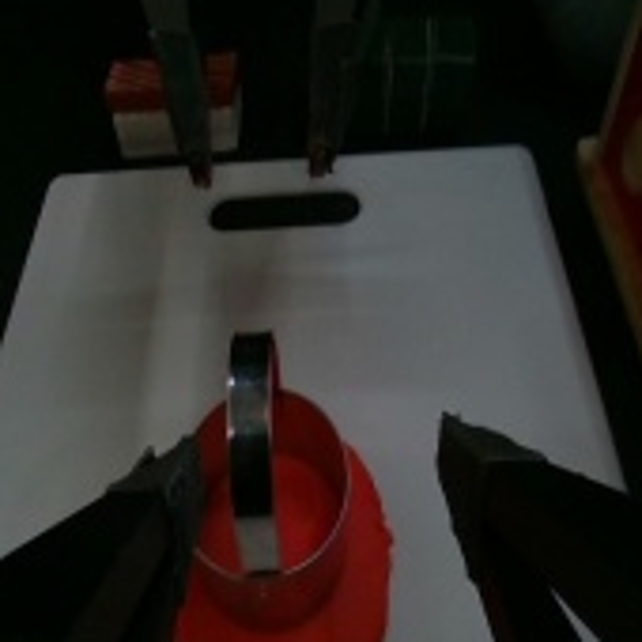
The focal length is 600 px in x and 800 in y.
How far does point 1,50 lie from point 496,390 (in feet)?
1.301

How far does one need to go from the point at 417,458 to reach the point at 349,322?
0.063 metres

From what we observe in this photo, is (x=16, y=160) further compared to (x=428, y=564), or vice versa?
(x=16, y=160)

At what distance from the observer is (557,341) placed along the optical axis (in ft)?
0.888

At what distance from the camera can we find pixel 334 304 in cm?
28.6

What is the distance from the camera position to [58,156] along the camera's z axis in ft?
1.178

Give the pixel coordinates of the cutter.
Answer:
[270, 602]

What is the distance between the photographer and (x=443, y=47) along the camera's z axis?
0.323 meters

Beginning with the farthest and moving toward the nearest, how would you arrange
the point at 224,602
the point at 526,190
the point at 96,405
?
1. the point at 526,190
2. the point at 96,405
3. the point at 224,602

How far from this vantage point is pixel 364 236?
12.26 inches

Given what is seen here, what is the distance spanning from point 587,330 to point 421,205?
9.7cm

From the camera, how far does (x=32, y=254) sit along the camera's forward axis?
12.14 inches

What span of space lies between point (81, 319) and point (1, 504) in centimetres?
7.9

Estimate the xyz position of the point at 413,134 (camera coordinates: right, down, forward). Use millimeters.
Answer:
(53, -81, 353)

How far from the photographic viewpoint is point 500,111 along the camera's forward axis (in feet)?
1.207

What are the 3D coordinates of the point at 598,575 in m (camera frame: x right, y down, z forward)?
(0.039, 0.027, 0.083)

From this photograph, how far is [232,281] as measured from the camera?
295mm

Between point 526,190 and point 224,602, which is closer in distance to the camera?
point 224,602
